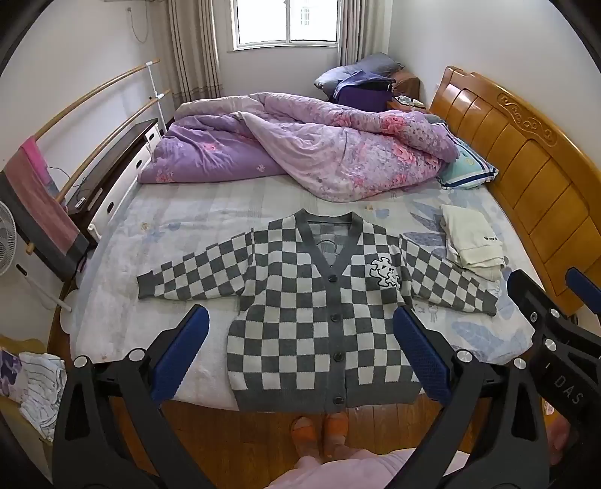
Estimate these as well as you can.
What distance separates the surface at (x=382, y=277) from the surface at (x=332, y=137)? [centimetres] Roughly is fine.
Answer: 64 centimetres.
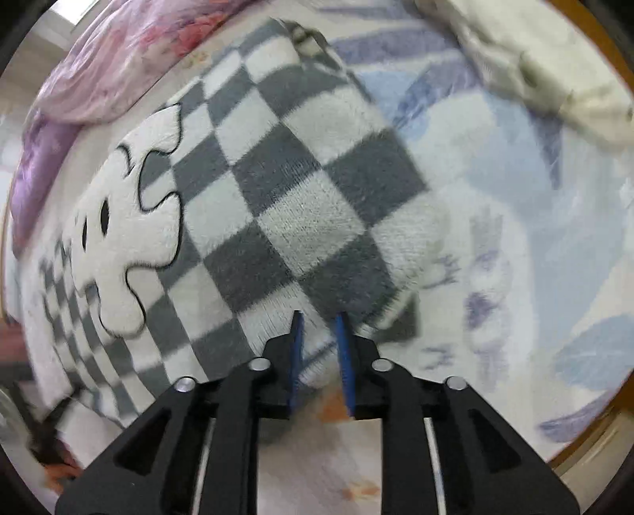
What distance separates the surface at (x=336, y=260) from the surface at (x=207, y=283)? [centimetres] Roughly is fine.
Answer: 9 centimetres.
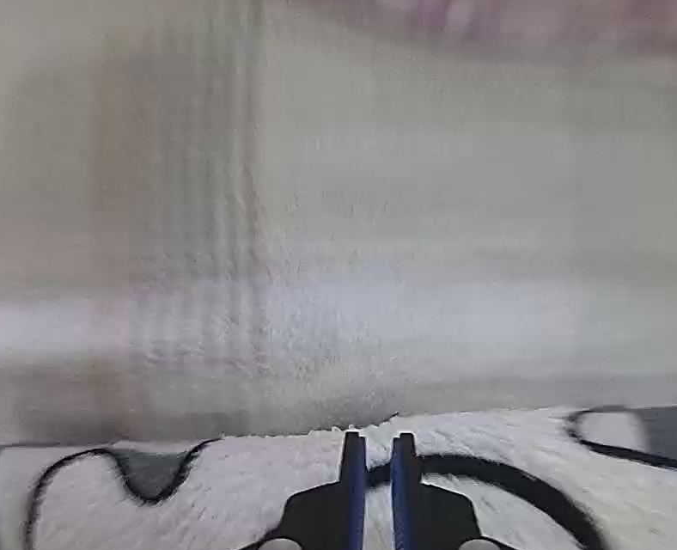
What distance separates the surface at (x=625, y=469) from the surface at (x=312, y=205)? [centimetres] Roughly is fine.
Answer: 14 centimetres.
